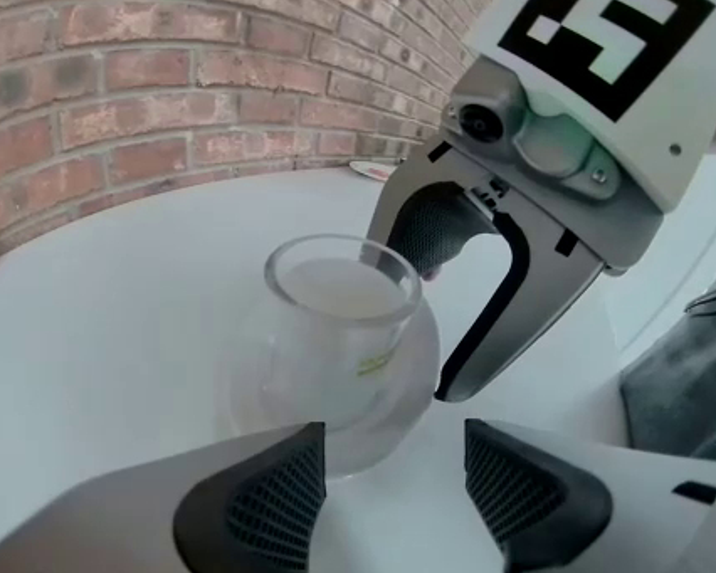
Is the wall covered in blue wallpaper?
No, it's brick.
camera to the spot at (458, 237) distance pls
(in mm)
149 millimeters.
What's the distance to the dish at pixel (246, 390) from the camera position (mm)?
129 millimeters.
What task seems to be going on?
Robot grippers seem to be handling a clear cup and a saucer on a white table.
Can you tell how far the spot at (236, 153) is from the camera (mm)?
382 millimeters.
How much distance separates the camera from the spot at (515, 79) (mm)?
75 millimeters.
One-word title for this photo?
Gripper
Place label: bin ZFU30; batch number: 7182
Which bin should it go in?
Bin ZFU30
